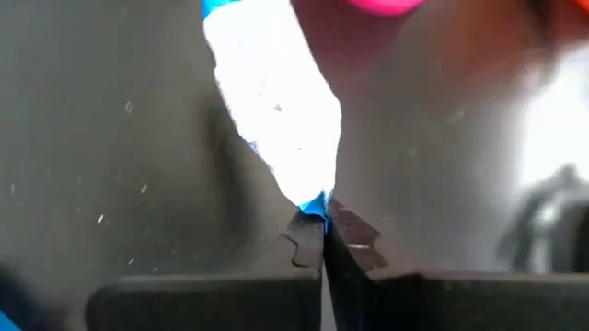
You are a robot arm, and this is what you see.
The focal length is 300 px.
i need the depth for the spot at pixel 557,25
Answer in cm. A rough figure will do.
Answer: Somewhere near 27 centimetres.
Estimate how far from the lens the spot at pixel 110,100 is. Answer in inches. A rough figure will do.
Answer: It's about 6 inches away.
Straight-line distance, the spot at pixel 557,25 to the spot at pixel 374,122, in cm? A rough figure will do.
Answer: roughly 23 centimetres
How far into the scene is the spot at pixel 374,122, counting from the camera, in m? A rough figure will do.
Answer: Estimated at 0.19 metres.
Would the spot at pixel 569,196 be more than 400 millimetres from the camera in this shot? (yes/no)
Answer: No
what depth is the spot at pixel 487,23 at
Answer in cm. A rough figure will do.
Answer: The camera is 24 centimetres from the spot at pixel 487,23.
